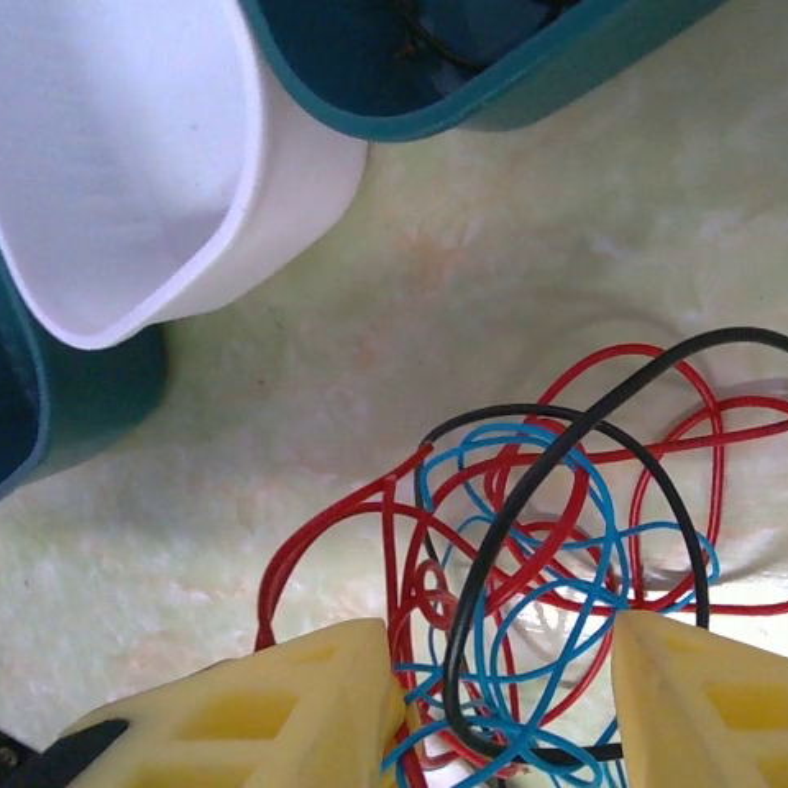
what's the forward distance to the dark teal bin located at (332, 50) from the fingertips along the approach axis

137mm

how do i move the hand so it points straight at the dark teal bin located at (332, 50), left/right and up/down

left by 47mm / up by 86mm

